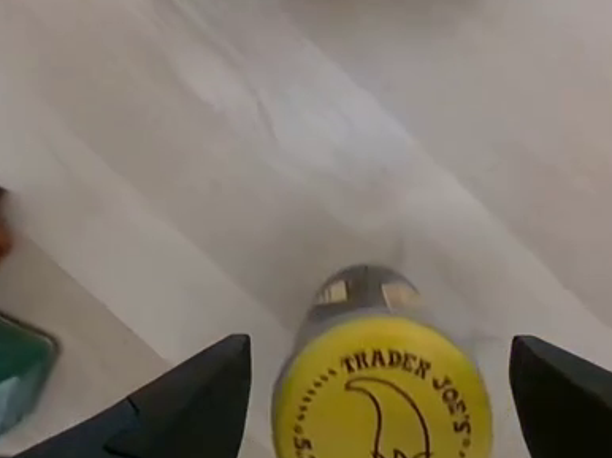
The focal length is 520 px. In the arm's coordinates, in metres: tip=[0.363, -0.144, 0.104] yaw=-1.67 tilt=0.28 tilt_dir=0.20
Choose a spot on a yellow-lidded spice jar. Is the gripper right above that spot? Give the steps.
Yellow-lidded spice jar: pixel (381, 422)
Spot straight below the gripper: (381, 351)
Offset right in the image ≈ -0.001 m
Offset up in the image ≈ -0.014 m
Image right, in the arm's axes = (cos(yaw), sin(yaw)) = (cos(-1.67), sin(-1.67)) = (-0.099, -0.995)
Image up, in the arm's axes = (-sin(yaw), cos(yaw)) = (0.995, -0.099)
Move = offset right × image right + offset up × image up = -0.001 × (-0.099, -0.995) + (-0.014) × (0.995, -0.099) = (-0.014, 0.002) m
Target = tip + move = (0.363, -0.144) + (-0.014, 0.002) = (0.349, -0.142) m
Distance to move = √((-0.014)² + 0.002²) = 0.014 m
Lined up (within 0.02 m)? 0.014 < 0.02, so yes
